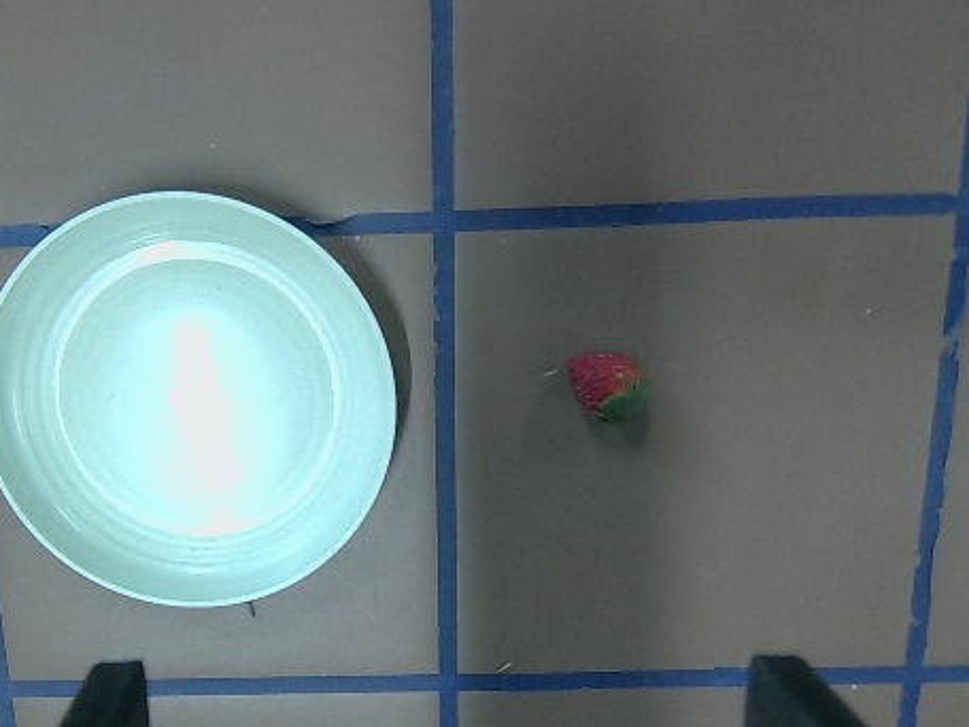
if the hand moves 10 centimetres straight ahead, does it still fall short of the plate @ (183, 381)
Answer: Yes
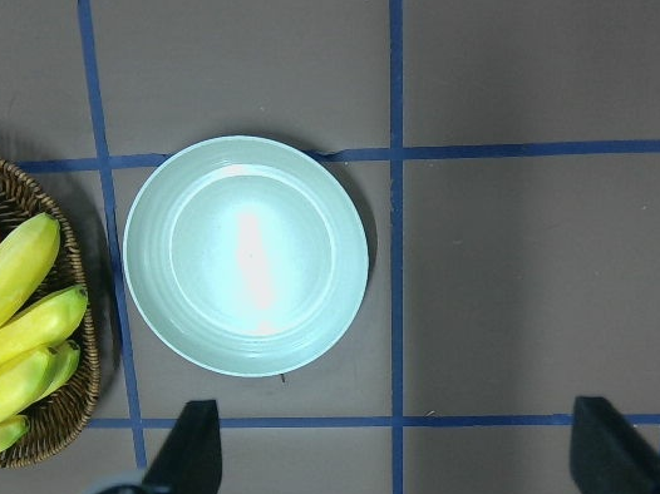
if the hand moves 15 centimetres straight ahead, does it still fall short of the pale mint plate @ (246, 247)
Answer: Yes
